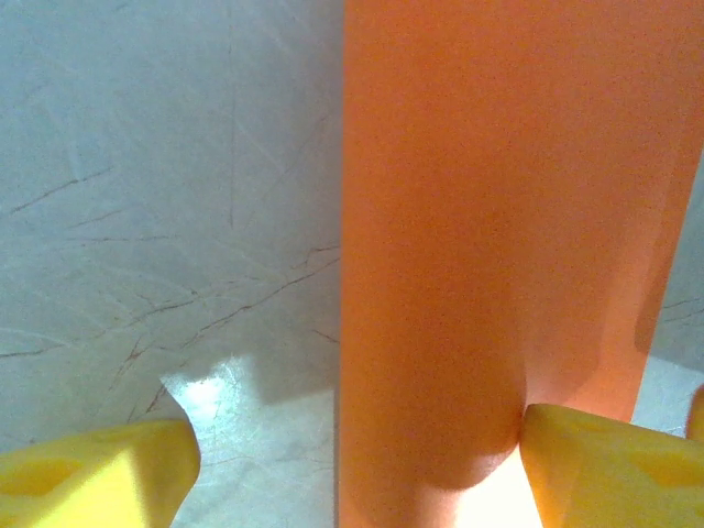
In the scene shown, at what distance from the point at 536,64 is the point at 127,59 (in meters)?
0.07

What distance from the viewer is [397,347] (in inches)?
3.59

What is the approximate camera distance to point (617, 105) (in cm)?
8.8

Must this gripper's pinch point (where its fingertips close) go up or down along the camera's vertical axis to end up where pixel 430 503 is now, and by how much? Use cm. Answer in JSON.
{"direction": "down", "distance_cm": 2.4}

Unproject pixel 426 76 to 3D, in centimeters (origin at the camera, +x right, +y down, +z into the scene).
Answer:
(1.4, -3.3, 7.6)

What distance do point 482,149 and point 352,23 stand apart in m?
0.03

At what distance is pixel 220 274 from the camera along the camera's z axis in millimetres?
81

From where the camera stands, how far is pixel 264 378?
90 mm

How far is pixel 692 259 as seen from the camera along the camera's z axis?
0.11 meters

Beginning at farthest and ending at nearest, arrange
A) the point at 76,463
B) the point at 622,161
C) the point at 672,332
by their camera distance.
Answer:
the point at 672,332 > the point at 622,161 > the point at 76,463

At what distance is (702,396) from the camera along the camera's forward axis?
0.10m

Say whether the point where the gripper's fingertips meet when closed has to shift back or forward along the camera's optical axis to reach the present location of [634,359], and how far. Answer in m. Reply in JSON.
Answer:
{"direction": "forward", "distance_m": 0.021}

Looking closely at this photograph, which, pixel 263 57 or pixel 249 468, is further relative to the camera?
pixel 249 468

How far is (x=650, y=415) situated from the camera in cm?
12.5

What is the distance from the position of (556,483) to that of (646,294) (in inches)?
2.24

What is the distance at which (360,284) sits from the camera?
0.09 metres

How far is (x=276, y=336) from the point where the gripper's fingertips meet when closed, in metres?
0.03

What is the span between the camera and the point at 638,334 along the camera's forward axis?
0.366 feet

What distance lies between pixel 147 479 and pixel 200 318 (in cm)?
3.1

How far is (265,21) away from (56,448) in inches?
3.11

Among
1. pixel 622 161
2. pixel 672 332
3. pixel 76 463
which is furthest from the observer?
pixel 672 332

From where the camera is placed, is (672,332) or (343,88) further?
(672,332)

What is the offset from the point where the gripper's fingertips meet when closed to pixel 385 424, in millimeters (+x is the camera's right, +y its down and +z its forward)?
(8, 1, 4)

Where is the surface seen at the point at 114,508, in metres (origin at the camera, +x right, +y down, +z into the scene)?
(-0.037, 0.039, 0.069)

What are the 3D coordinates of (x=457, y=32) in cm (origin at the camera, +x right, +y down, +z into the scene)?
(1.9, -4.1, 7.5)
